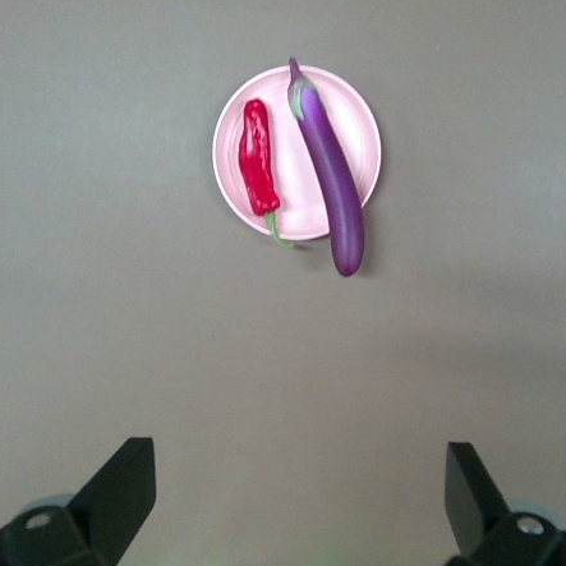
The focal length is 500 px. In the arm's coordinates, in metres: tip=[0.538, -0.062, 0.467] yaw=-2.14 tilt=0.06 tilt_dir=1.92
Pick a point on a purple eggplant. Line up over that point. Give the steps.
Purple eggplant: at (337, 188)
Going straight down, the gripper lands at: (337, 283)
Error right in the picture ≈ 0.005 m
Error up in the picture ≈ 0.115 m
Picture right, in the arm's axes = (cos(yaw), sin(yaw)) = (cos(-2.14), sin(-2.14)) = (-0.539, -0.842)
Picture up, in the arm's axes = (-sin(yaw), cos(yaw)) = (0.842, -0.539)
Move = error right · picture right + error up · picture up = 0.005 · (-0.539, -0.842) + 0.115 · (0.842, -0.539) = (0.094, -0.066) m
Goal = tip + move = (0.538, -0.062) + (0.094, -0.066) = (0.632, -0.128) m
Distance to move = √(0.094² + (-0.066)²) = 0.115 m
Lined up already (within 0.02 m)? 0.115 ≥ 0.02, so no
